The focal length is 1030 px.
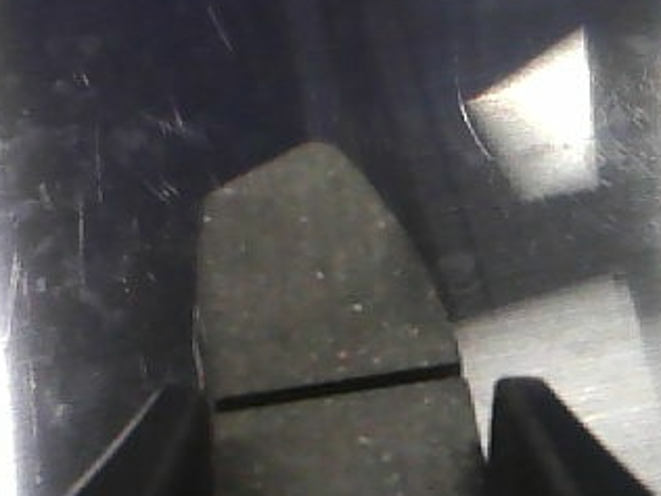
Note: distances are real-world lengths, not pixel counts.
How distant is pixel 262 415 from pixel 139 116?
0.753 feet

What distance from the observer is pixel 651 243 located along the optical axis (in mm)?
325

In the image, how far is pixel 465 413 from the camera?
112 mm

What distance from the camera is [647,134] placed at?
341mm

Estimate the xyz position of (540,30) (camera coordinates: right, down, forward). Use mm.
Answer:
(74, -76, 356)

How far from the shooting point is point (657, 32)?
0.358m

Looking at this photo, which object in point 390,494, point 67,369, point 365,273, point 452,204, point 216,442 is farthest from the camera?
point 452,204

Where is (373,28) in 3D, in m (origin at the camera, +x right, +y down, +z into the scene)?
(0.015, -0.076, 0.352)

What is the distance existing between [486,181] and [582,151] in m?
0.035

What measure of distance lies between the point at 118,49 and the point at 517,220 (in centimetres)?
14.4

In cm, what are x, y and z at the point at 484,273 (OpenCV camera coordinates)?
(4.8, 0.8, 31.8)

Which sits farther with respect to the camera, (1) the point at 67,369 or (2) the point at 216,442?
(1) the point at 67,369

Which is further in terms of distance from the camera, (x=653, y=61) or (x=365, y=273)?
(x=653, y=61)

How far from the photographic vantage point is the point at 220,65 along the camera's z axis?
1.123ft

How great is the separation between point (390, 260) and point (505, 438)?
5.6cm

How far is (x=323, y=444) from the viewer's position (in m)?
0.114

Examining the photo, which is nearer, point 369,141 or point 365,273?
point 365,273

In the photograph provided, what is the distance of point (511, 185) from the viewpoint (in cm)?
33.1

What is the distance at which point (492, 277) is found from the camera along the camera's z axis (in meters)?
0.317

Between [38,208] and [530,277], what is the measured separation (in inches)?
6.03

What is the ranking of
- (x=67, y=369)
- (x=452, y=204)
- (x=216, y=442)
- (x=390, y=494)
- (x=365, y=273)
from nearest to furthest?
1. (x=390, y=494)
2. (x=216, y=442)
3. (x=365, y=273)
4. (x=67, y=369)
5. (x=452, y=204)

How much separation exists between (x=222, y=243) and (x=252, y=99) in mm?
178

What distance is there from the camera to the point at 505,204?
1.075 ft
